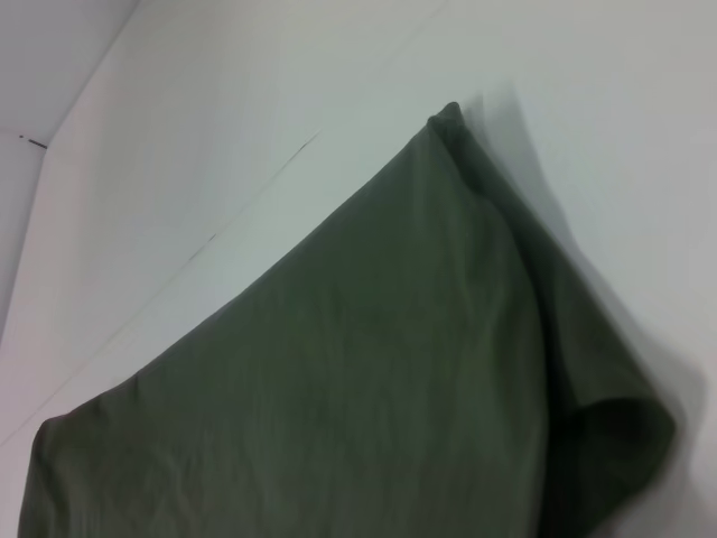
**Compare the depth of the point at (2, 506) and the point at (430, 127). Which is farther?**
point at (2, 506)

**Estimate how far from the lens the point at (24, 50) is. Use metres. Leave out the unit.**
1.028

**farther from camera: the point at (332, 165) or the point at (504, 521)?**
point at (332, 165)

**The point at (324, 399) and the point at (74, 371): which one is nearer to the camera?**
point at (324, 399)

